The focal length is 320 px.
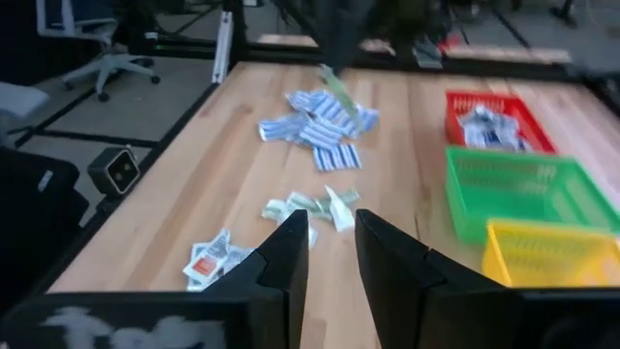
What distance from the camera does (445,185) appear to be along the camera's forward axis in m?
0.417

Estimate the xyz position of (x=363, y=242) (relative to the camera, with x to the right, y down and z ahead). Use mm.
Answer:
(16, 21, 94)

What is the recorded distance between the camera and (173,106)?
7.370ft

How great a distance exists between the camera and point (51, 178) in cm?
80.2

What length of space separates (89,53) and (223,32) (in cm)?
251.5

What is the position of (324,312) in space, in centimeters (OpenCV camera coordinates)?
(1.4, 13.0, 29.2)

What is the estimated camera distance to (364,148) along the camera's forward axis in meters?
0.477

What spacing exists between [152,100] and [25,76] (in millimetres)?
838

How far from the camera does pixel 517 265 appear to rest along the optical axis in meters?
0.316

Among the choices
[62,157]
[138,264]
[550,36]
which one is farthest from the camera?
[550,36]

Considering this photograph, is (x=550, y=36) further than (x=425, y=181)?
Yes

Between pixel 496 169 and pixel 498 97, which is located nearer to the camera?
pixel 496 169

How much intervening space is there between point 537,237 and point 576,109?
16.47 inches

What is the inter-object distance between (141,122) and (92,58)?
969 millimetres

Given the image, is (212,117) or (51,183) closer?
(212,117)

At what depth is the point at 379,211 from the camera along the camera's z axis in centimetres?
38.4

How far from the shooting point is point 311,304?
0.297 meters

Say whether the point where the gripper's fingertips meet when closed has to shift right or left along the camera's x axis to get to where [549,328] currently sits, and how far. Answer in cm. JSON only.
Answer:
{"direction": "right", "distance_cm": 1.8}

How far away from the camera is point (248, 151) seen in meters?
0.471

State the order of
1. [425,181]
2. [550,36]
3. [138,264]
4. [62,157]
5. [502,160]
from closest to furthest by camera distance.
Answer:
[138,264] → [502,160] → [425,181] → [62,157] → [550,36]

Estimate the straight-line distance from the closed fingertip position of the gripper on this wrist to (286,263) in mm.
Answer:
44

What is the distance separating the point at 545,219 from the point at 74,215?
3.282 ft

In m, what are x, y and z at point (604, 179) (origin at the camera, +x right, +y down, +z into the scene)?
(0.402, 0.010, 0.424)

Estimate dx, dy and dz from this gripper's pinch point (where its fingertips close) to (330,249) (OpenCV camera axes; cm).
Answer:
(1.4, 6.5, 23.4)

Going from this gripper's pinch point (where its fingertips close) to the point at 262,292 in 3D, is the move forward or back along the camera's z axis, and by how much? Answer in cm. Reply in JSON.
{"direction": "back", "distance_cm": 5.3}

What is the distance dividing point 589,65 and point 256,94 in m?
0.691

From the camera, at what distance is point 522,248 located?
0.305m
